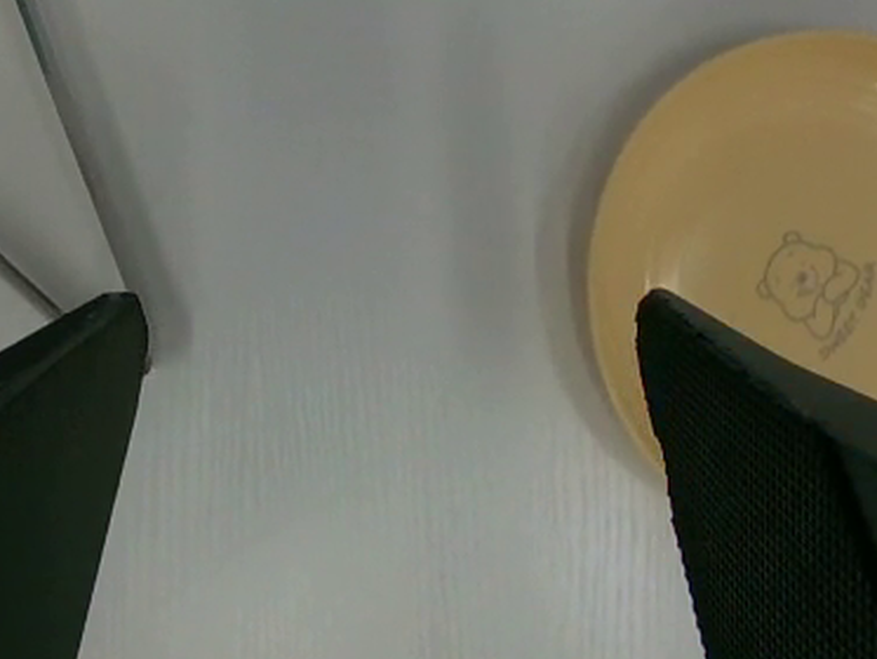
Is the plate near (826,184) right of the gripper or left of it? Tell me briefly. Aligning the TCP with the plate near (826,184) requires a shift to the right.
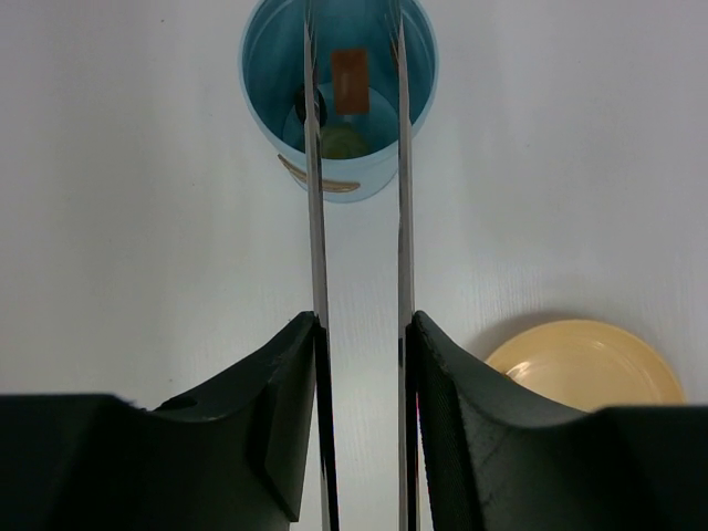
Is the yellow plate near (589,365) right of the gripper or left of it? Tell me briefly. Aligning the TCP with the yellow plate near (589,365) requires a shift to the right.
